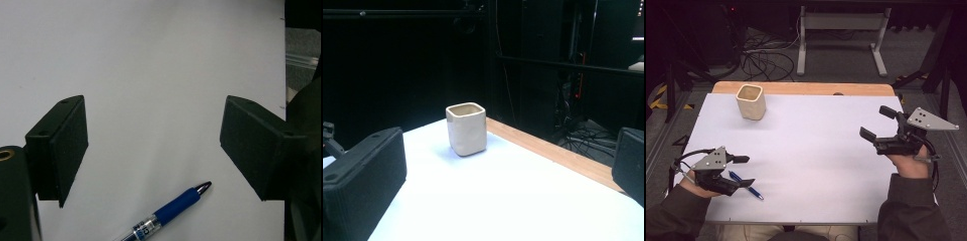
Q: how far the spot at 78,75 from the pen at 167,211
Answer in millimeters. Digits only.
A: 196
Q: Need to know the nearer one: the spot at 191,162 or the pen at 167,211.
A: pen at 167,211
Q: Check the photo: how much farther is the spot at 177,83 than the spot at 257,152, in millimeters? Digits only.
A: 179
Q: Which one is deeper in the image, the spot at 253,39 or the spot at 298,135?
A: spot at 253,39
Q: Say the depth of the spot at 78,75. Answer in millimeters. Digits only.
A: 271
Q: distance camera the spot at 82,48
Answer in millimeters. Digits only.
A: 303
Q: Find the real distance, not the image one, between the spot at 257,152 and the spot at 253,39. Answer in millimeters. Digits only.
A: 280
